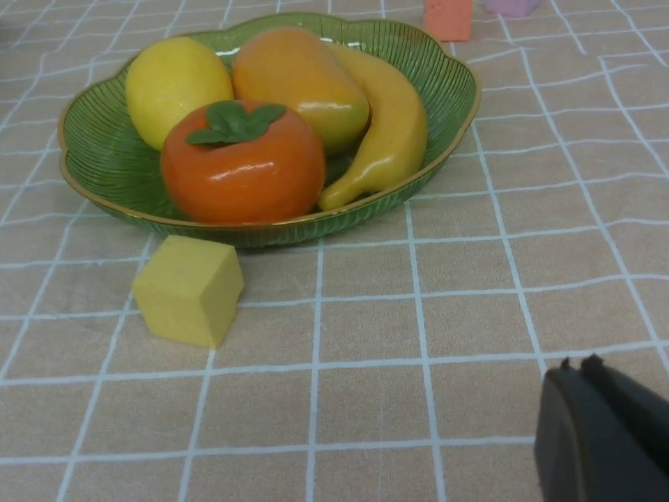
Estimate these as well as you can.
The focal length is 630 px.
- Point to the plate, then give the depth in mm. Answer in JSON.
- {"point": [104, 167], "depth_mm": 385}
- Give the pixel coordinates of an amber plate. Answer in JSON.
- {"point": null}
